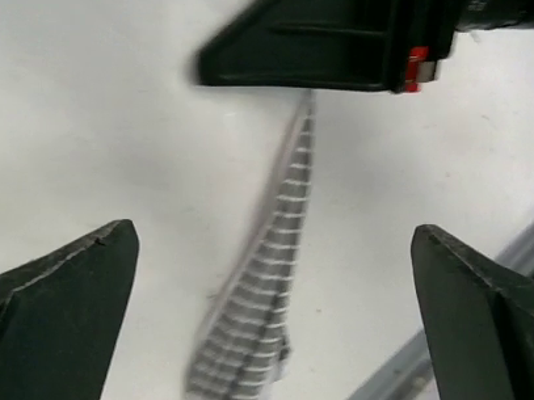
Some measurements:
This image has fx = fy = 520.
Could you work out how far sideways the hand needs to shift to line up with the striped cloth at (253, 304)? Report lengths in mm. Leave out the unit. Positive means right.
-14

gripper pushed 70 mm where it points... still short of the striped cloth at (253, 304)?
No

